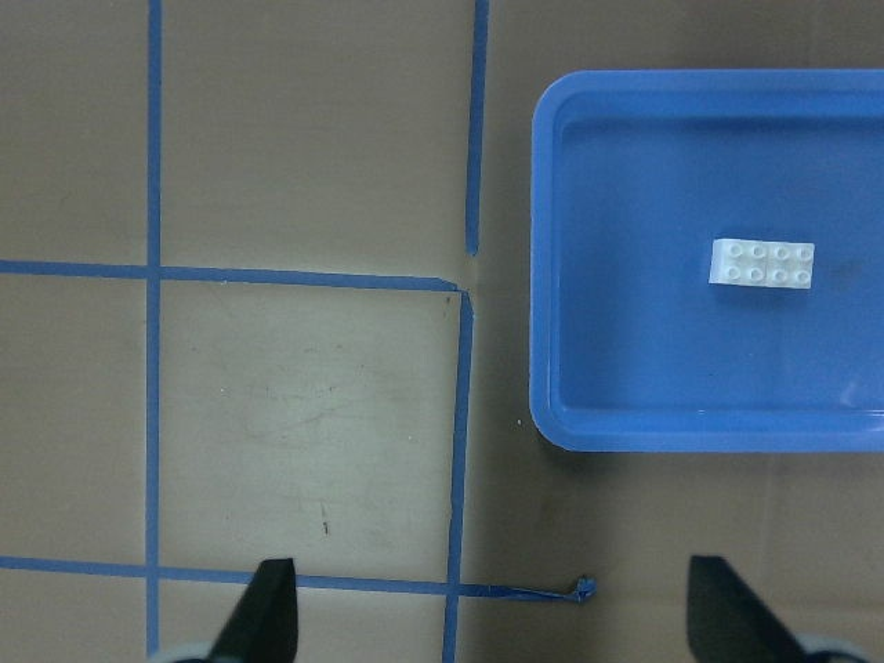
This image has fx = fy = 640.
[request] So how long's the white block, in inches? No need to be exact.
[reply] I'd put the white block at 3 inches.
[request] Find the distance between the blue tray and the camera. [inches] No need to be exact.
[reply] Roughly 18 inches from the viewpoint.
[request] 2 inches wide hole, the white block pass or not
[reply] yes
